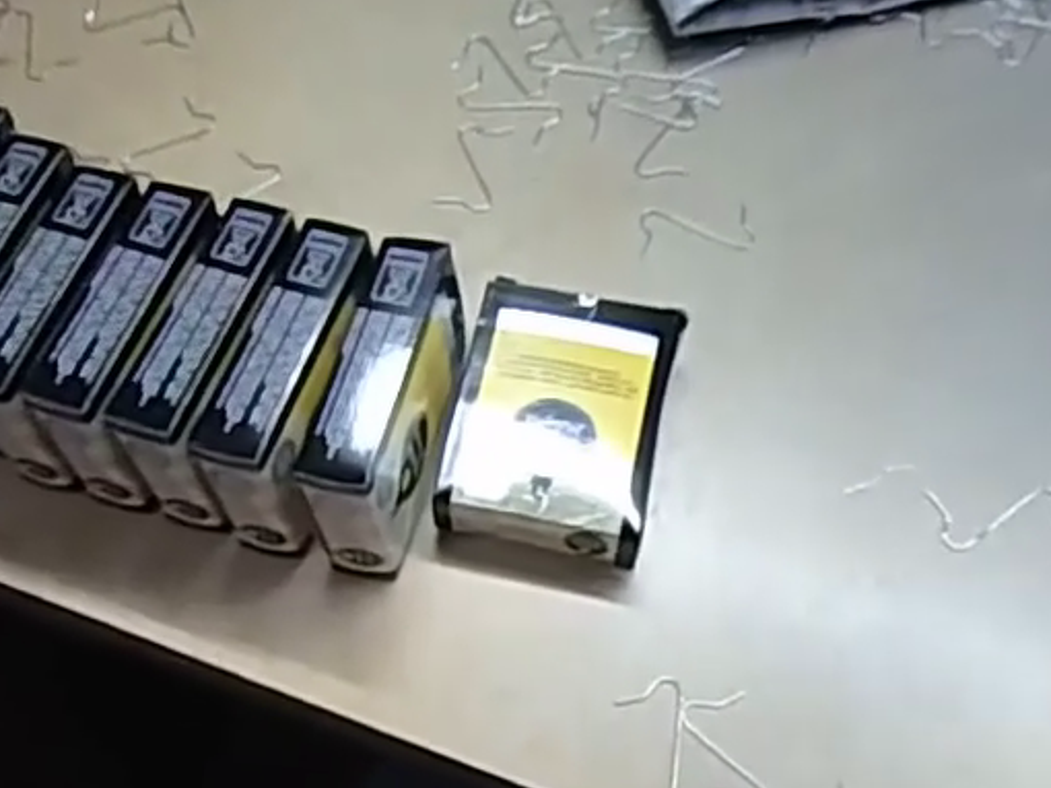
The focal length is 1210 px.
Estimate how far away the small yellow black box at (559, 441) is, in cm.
33.6
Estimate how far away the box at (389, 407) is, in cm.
31.9
